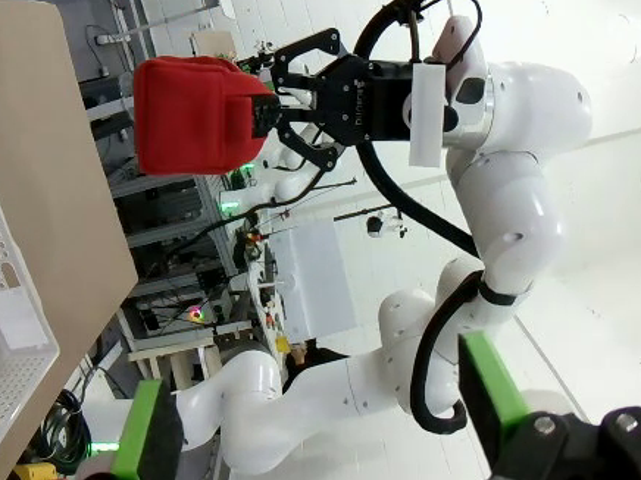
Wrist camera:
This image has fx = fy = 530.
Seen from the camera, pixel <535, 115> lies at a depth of 47 cm.
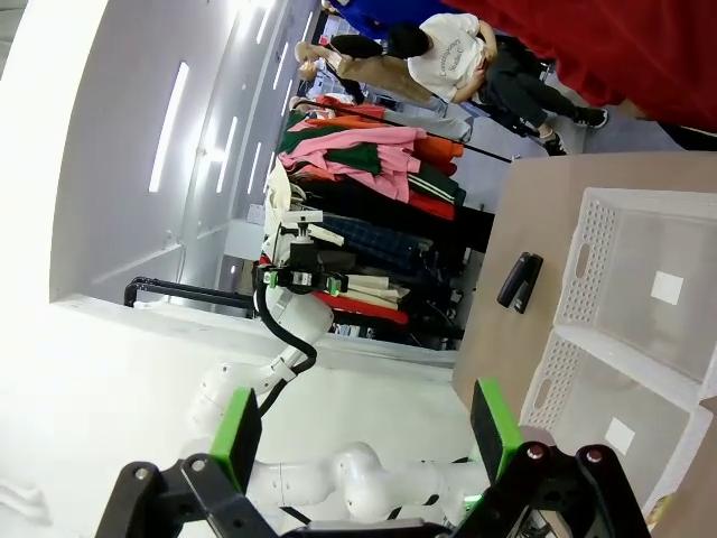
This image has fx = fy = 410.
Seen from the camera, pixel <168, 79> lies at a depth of 240 cm.
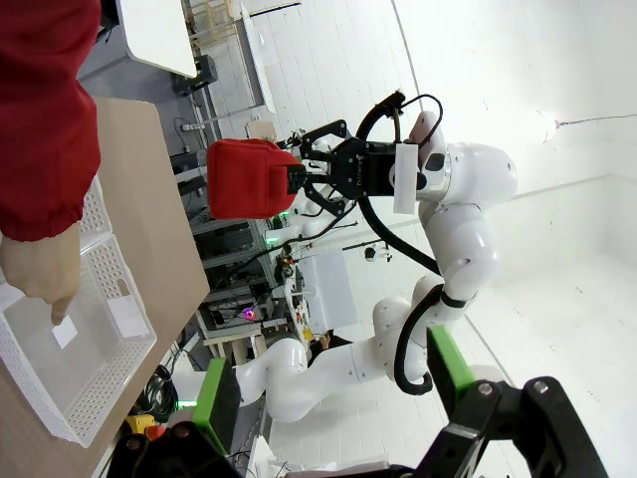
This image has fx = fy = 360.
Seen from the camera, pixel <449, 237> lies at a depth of 50 cm.
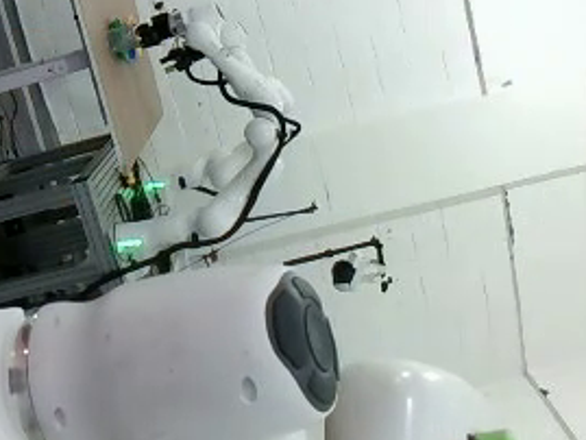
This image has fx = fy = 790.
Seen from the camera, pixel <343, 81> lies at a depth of 447 cm.
